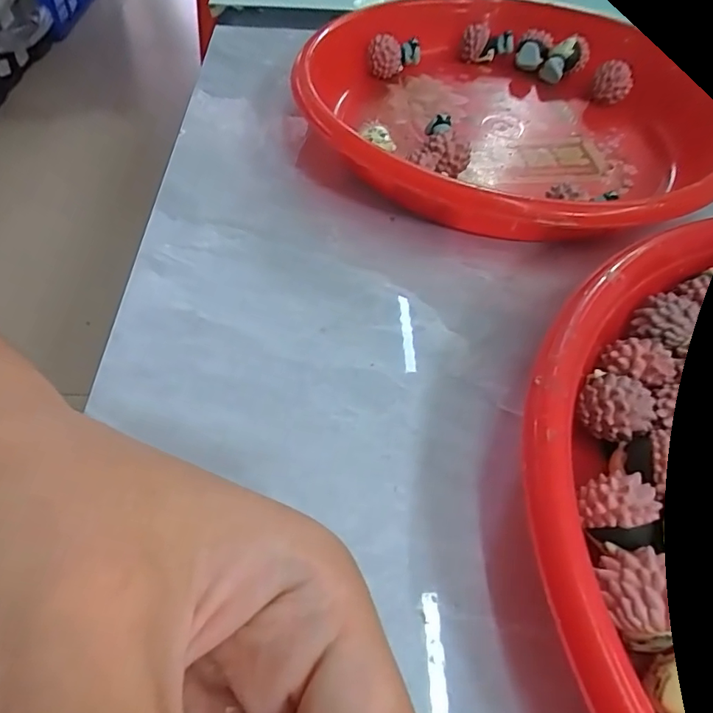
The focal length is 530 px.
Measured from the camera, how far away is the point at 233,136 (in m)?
0.255

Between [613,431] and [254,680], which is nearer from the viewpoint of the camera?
[254,680]

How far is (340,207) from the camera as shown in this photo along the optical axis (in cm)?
22.1

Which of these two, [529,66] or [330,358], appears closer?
[330,358]

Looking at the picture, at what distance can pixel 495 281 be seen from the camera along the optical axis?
19.8 cm

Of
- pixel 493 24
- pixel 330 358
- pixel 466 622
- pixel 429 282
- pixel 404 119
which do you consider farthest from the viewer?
pixel 493 24

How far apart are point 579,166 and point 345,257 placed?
4.96 inches

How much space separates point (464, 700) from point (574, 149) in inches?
9.27

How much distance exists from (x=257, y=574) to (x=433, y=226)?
6.51 inches

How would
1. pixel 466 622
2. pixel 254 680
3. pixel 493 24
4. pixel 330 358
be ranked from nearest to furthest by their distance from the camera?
pixel 254 680, pixel 466 622, pixel 330 358, pixel 493 24

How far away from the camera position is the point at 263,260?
0.201 m

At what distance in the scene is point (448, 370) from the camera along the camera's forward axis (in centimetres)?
17.1

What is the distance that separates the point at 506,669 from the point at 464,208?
5.83 inches

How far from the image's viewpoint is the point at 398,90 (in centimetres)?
27.8

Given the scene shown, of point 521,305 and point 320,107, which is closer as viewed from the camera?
point 521,305

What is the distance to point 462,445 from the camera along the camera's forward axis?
0.155 meters

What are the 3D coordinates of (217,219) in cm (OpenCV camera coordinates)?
(-5.7, -5.6, 21.5)

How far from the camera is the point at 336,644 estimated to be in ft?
0.266

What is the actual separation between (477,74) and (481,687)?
30.2 cm

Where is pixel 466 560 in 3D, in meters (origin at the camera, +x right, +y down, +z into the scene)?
(0.028, 0.052, 0.134)

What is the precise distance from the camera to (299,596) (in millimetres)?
85

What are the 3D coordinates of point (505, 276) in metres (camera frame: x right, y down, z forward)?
(0.057, -0.030, 0.200)

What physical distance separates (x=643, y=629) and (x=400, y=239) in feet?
0.501
